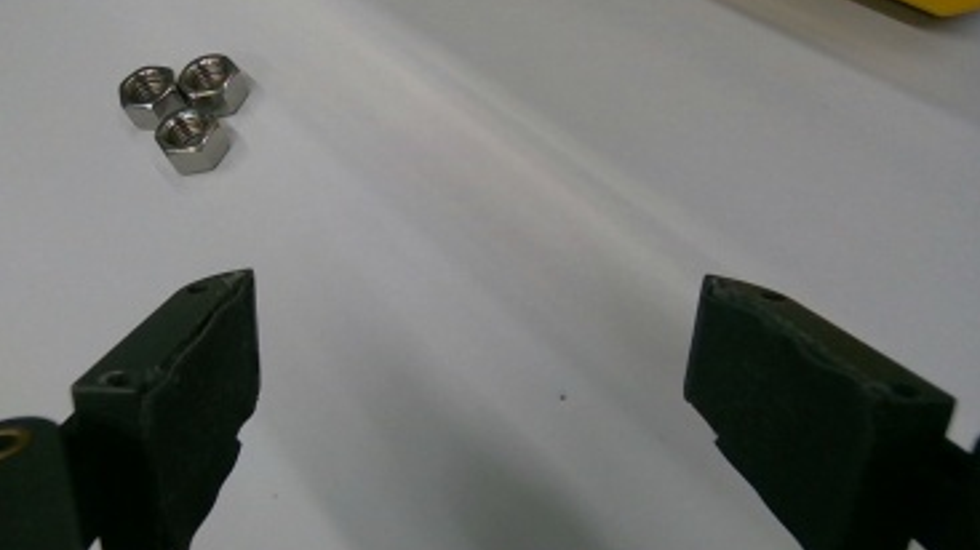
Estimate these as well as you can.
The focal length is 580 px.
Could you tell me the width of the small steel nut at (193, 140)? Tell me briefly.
I'd put it at 2.5 cm.
